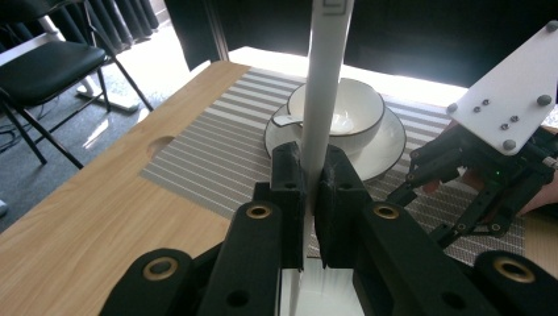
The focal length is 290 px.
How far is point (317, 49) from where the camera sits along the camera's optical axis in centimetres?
6.4

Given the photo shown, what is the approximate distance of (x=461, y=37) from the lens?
1064 mm

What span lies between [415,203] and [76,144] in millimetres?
1614

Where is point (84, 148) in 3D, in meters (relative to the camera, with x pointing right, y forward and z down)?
(-0.959, 1.402, -0.053)

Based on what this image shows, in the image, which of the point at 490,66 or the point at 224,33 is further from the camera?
the point at 224,33

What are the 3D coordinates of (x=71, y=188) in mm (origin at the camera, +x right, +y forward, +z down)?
(-288, 394, 42)

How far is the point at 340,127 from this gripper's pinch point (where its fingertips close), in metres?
0.271

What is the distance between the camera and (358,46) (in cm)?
128.1

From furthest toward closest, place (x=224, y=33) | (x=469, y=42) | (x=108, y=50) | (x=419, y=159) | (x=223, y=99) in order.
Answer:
(x=224, y=33) → (x=108, y=50) → (x=469, y=42) → (x=223, y=99) → (x=419, y=159)

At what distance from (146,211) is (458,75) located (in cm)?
127.7

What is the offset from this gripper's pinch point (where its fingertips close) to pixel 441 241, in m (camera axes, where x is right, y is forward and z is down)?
(0.125, 0.123, 0.061)

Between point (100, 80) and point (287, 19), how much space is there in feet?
3.146

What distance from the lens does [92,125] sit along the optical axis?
1.519m

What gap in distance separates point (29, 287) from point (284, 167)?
36.9 cm

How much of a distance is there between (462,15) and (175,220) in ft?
3.892

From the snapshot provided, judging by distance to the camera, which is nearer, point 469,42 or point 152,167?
point 152,167

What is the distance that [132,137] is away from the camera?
456 millimetres

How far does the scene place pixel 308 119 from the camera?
77mm

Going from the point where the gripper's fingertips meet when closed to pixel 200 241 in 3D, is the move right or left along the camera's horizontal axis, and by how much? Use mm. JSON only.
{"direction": "left", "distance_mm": 97}

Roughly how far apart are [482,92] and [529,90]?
2.5cm

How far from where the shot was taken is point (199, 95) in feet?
1.696

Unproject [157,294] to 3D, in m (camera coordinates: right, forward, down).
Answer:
(-0.022, 0.050, 0.024)

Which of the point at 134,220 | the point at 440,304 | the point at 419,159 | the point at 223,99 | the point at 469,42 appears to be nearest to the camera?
the point at 440,304

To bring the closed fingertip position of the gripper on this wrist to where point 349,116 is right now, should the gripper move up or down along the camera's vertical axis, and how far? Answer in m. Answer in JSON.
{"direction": "up", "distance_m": 0.063}

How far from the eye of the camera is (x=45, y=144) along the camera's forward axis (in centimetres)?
145.5

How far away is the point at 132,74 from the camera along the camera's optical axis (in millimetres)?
1837
